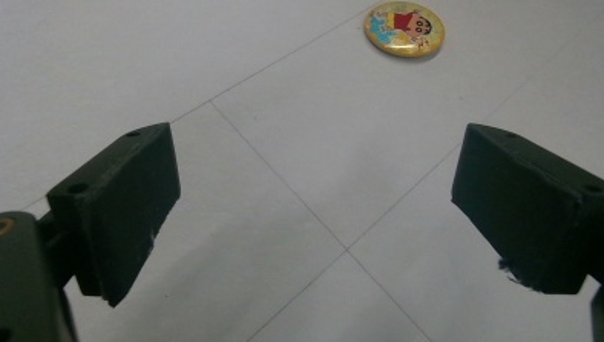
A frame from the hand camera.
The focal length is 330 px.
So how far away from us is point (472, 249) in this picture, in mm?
134 millimetres
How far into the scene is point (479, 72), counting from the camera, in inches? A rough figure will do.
7 inches
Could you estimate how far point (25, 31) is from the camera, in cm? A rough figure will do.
17 centimetres
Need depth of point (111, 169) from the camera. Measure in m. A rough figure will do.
0.07 metres
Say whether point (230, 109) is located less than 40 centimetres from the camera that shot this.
yep
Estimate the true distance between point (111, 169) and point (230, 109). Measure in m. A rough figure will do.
0.09 metres
